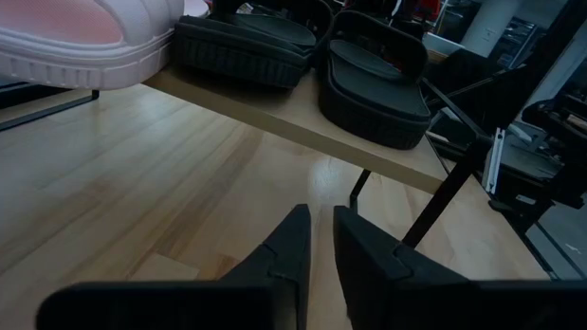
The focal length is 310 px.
Compare the depth of the spot at x=313, y=313 and the spot at x=70, y=70. Which is farther?
=> the spot at x=313, y=313
Which is nearer in depth, the spot at x=282, y=55 or the spot at x=370, y=46?
=> the spot at x=282, y=55
Estimate the real-world distance between the spot at x=70, y=70 and the spot at x=171, y=167. (in m)
=> ~0.243 m
Judging from the image, how far is the spot at x=235, y=152 from the spot at x=281, y=265? (in m)
=> ~0.402 m
Quick sanity check: the spot at x=171, y=167 more than 0.2 m out from the camera? Reply YES or NO.
=> YES
